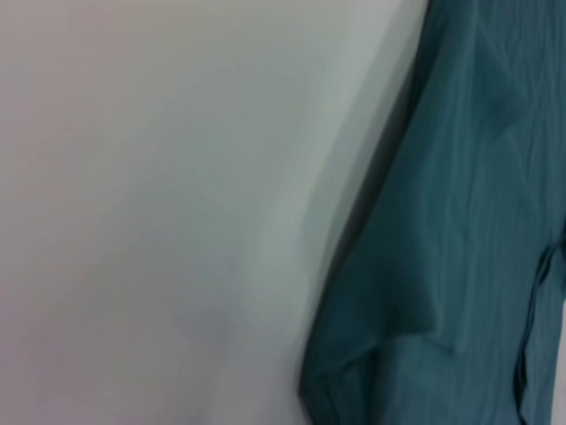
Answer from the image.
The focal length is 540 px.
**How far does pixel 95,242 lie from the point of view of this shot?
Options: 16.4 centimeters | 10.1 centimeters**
10.1 centimeters

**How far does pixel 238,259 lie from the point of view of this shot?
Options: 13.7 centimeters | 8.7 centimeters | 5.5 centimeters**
13.7 centimeters

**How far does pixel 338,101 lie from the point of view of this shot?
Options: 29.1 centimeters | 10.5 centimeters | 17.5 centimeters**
17.5 centimeters

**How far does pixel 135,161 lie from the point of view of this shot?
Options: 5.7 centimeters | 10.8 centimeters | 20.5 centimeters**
10.8 centimeters

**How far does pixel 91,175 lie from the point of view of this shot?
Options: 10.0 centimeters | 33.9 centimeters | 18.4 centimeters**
10.0 centimeters

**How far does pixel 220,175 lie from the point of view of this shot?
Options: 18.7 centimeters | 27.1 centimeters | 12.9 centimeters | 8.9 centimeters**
12.9 centimeters

